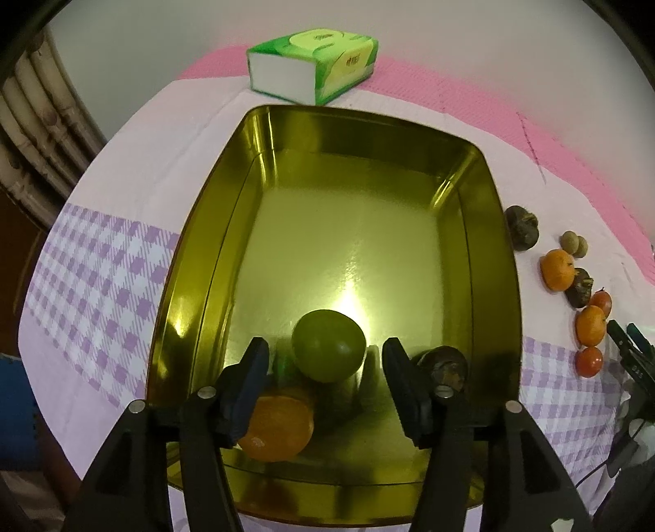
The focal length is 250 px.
- If this photo were cropped to just its left half, would most of the dark fruit seen at <522, 222> survive the crop? Format: JSON
- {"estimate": "no"}
- If this image were a map with north pointing down, which of the dark fruit seen at <522, 222> or the green fruit seen at <328, 342> would lie further north? Format: JSON
- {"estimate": "the green fruit"}
